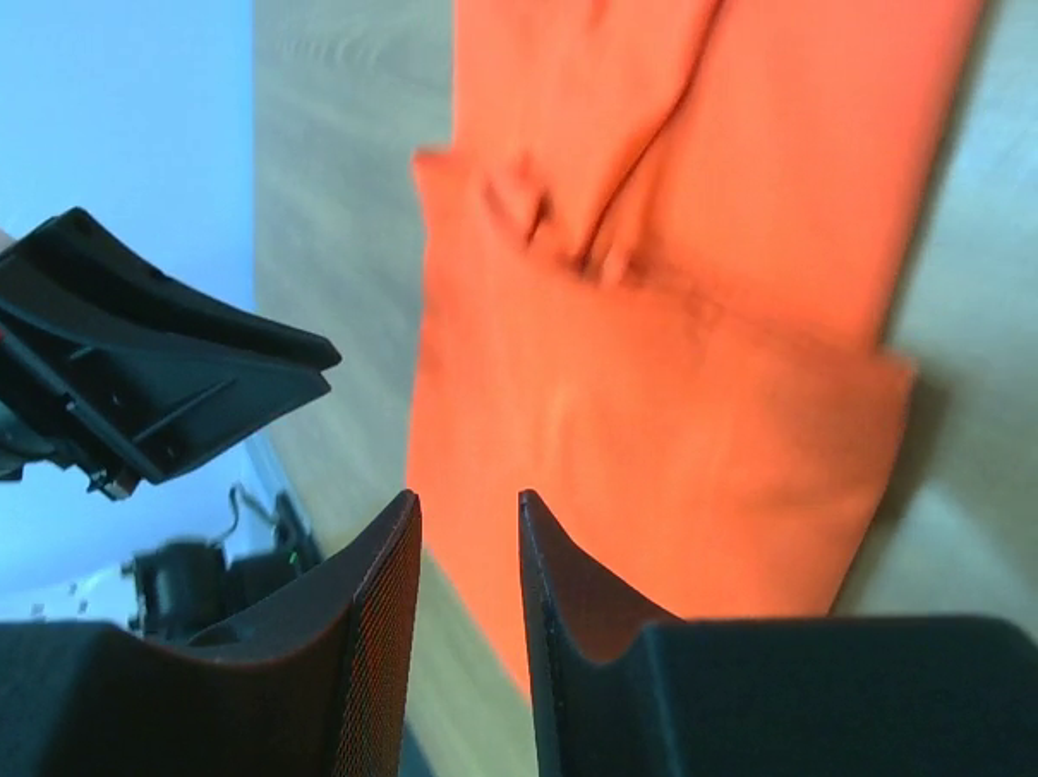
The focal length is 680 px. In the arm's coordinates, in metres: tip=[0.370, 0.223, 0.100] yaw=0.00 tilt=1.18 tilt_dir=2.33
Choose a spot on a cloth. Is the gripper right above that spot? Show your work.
Cloth: at (669, 198)
Spot straight below the gripper: (717, 462)
Error right in the picture ≈ -0.018 m
Error up in the picture ≈ 0.075 m
Picture right, in the arm's axes = (cos(yaw), sin(yaw)) = (cos(0.00), sin(0.00)) = (1.000, 0.000)
Picture up, in the arm's axes = (-sin(yaw), cos(yaw)) = (0.000, 1.000)
Move = error right × picture right + error up × picture up = -0.018 × (1.000, 0.000) + 0.075 × (0.000, 1.000) = (-0.018, 0.075) m
New position = tip + move = (0.370, 0.223) + (-0.018, 0.075) = (0.352, 0.298) m
Length of the move = √((-0.018)² + 0.075²) = 0.077 m
Lined up (within 0.02 m)? 0.077 ≥ 0.02, so no
